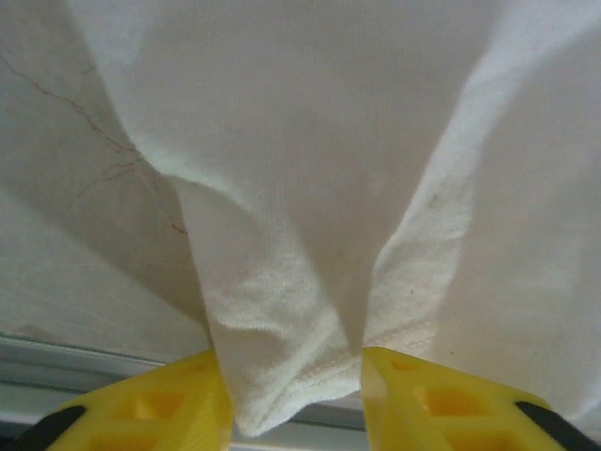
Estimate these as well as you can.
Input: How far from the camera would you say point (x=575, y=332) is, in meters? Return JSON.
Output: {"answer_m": 0.106}
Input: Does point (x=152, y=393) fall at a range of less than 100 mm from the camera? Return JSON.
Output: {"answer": true}
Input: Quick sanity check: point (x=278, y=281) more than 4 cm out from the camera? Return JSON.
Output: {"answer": true}
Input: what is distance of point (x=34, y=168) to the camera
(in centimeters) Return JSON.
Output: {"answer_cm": 6.6}
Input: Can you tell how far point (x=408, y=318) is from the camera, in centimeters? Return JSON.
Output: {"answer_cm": 9.4}
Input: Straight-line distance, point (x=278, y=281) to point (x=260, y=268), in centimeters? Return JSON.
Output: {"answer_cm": 0.5}
